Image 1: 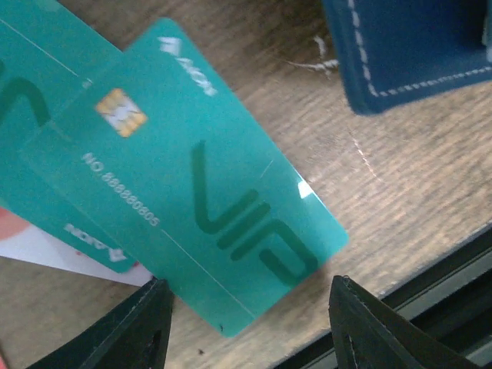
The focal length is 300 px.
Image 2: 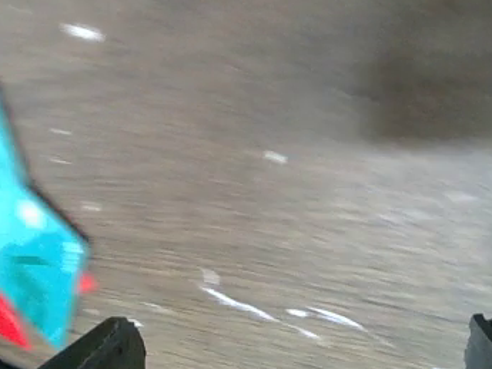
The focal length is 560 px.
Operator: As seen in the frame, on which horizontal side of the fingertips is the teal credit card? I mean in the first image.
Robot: Left.
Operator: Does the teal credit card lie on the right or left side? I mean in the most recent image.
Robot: Left.
